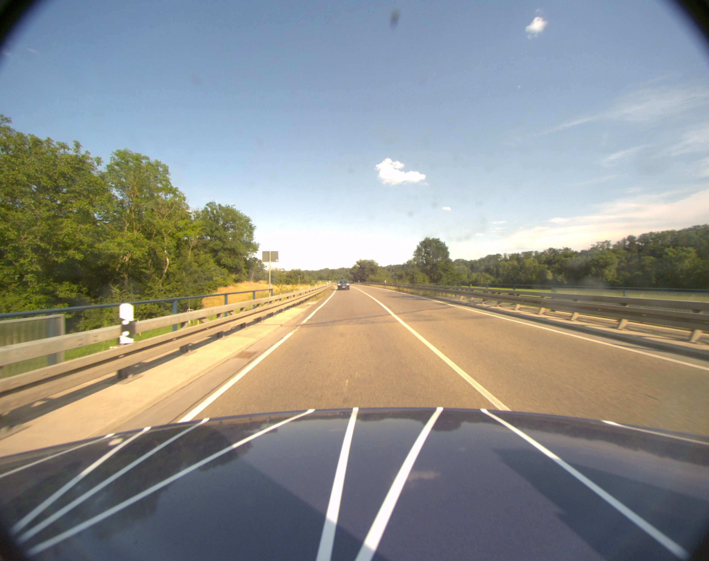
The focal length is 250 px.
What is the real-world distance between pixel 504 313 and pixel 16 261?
35.5 metres

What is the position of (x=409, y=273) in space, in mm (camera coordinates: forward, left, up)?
(71567, -15538, 2688)

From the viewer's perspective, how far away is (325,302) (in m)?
19.1

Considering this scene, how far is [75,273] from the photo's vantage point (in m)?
24.6

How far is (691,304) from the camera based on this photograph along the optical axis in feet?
18.8

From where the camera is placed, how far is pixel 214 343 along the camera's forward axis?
6.26 m

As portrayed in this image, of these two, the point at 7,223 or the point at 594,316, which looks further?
the point at 7,223

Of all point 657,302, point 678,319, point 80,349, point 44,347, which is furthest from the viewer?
point 657,302

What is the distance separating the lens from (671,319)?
5067 mm

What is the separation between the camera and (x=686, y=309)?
16.5 feet

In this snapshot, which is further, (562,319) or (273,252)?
(273,252)

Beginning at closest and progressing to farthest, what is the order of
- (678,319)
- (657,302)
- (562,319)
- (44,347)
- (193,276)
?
(44,347), (678,319), (657,302), (562,319), (193,276)

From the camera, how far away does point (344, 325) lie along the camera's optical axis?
365 inches

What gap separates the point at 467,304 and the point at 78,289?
109 ft

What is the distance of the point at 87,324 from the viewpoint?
2527 cm

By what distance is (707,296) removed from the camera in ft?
17.9

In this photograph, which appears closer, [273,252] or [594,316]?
[594,316]

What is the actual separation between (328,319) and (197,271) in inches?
1239

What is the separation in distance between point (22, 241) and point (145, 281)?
34.0 feet

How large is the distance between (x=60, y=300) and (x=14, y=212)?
11365 millimetres

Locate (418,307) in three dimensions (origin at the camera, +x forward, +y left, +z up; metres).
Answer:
(13.59, -3.42, -1.32)

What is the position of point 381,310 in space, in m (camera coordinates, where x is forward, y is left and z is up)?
(12.55, -1.32, -1.36)

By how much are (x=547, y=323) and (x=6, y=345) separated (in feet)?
37.3
